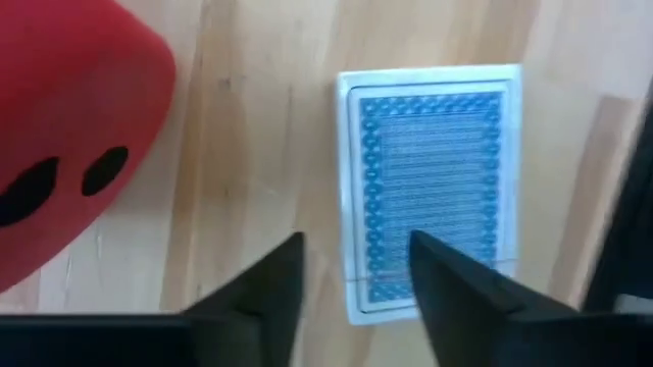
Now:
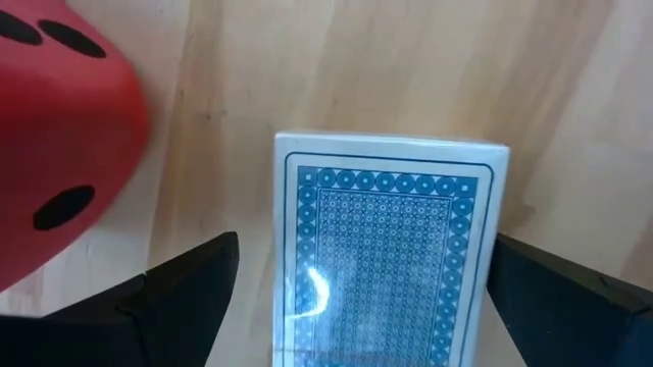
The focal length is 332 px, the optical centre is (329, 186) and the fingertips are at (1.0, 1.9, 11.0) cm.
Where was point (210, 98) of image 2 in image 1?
[230, 64]
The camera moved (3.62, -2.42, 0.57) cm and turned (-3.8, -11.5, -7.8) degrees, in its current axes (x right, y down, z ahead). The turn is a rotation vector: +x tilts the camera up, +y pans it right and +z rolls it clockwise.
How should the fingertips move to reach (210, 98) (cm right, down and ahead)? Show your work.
Same point in image 1: (230, 64)
Lens distortion: small
With the camera's turn undone = (230, 64) rotated by (3.8, 11.5, 7.8) degrees = (316, 35)
Parallax in x = 316 - 210 = 106 px
Pixels from centre = 316 - 329 = -13 px
Depth = (focal length * move right - pixels from centre * move ahead) / parallax = (332 * 3.62 - (-13) * 0.57) / 106 = (1201.84 - (-7.41)) / 106 = 1209.25 / 106 = 11.4 cm
Right of the camera = (x - centre x) * depth / focal length = (210 - 329) * 11.4 / 332 = -4.1 cm
Down from the camera = (y - centre y) * depth / focal length = (98 - 186) * 11.4 / 332 = -3.0 cm
From the fingertips = (right, down, depth) - fingertips = (-4.1, -3.0, 11.4) - (1.0, 1.9, 11.0) = (-5.1, -4.9, 0.4) cm
Would the fingertips close on that exact spot? no
